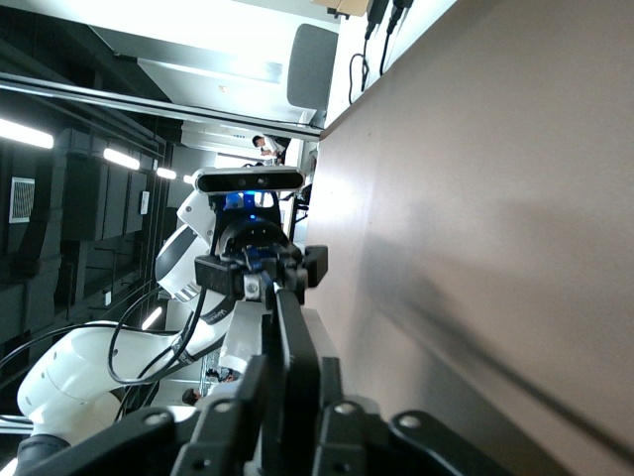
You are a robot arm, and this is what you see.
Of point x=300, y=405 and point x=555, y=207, point x=300, y=405 is higher.
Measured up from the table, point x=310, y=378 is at 6.0in.
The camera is 7.1in above the table.
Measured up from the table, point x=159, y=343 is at 11.6in.
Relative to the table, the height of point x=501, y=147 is 0.0in.
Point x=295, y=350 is 6.2in above the table.
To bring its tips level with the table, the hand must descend 6.2in.
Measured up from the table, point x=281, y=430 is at 6.3in.
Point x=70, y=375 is 16.0in above the table.
